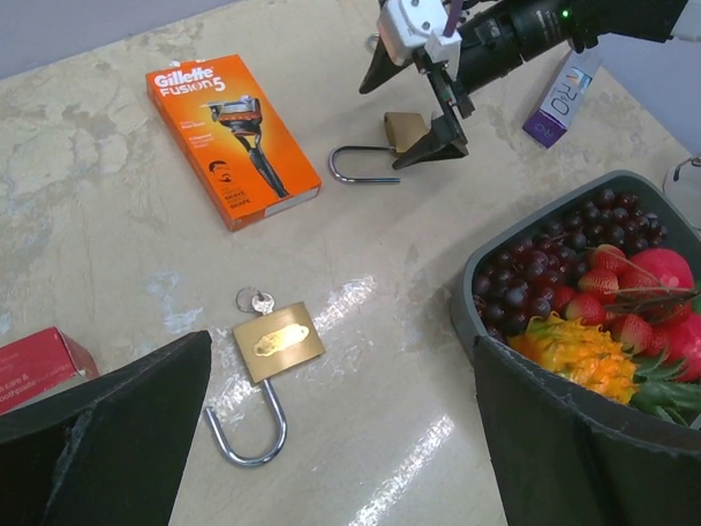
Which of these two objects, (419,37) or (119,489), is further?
(419,37)

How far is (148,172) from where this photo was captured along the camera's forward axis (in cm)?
42.6

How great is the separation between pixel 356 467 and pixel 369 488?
0.020 metres

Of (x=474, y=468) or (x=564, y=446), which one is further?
(x=474, y=468)

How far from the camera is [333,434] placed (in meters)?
0.378

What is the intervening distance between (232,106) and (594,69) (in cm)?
52.4

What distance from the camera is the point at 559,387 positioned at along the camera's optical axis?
0.096 meters

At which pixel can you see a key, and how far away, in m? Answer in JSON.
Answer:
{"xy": [256, 300], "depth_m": 0.397}

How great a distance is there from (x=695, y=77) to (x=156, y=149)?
2.613 ft

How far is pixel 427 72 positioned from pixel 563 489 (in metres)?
0.341

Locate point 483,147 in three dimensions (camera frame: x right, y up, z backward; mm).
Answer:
(170, 148, -569)

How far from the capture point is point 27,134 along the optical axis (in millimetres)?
408

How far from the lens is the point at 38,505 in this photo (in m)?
0.071

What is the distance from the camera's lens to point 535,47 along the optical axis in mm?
379

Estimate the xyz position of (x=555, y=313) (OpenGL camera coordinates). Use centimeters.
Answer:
(19.0, -4.7, -40.9)

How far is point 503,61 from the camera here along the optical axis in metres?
0.388

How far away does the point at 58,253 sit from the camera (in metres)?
0.375

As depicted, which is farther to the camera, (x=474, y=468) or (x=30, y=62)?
(x=30, y=62)
